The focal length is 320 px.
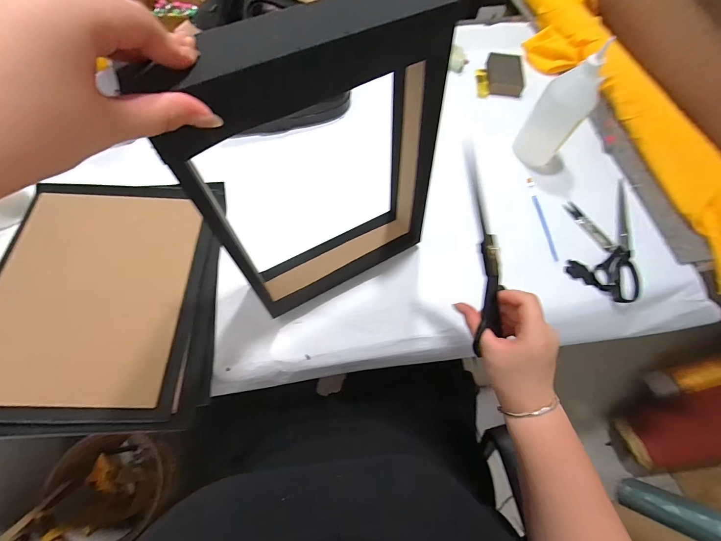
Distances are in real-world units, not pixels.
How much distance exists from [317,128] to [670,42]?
87.7 cm

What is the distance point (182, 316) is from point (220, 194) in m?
0.208

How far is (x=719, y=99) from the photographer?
2.323 ft

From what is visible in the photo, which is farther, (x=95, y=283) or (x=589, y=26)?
(x=589, y=26)

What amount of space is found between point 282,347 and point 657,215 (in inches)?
26.72

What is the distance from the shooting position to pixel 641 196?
58.6 centimetres

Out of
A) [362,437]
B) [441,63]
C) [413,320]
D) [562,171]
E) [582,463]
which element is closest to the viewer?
[441,63]

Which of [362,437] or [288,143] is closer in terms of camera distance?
[362,437]

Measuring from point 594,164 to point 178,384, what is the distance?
0.787 meters

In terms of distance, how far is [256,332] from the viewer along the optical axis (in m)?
0.446

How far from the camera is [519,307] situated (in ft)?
1.141

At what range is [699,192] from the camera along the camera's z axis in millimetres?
561

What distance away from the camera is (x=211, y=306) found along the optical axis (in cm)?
45.6

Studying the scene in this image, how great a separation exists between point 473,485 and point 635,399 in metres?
1.030

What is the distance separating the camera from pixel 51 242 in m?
0.479

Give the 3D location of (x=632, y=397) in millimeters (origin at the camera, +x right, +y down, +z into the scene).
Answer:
(991, 464, 1168)

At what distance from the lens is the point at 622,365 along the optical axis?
1084mm

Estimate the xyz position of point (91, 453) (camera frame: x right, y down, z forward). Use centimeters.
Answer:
(-67.1, 45.5, 79.7)

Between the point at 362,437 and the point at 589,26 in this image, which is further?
the point at 589,26

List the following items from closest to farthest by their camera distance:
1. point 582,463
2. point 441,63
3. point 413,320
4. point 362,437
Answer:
point 441,63 < point 582,463 < point 413,320 < point 362,437

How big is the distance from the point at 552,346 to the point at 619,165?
1.576 feet

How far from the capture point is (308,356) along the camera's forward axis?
438 mm

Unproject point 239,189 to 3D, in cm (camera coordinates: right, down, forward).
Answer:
(-20.3, -13.5, 53.8)
